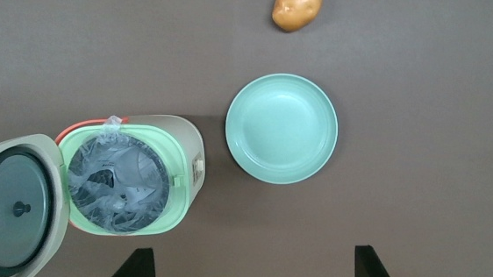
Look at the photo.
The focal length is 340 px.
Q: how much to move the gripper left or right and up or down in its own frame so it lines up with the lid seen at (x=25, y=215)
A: 30.0 cm to the left, 8.6 cm down.
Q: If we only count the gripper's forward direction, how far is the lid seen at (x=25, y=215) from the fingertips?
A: About 24.2 cm.
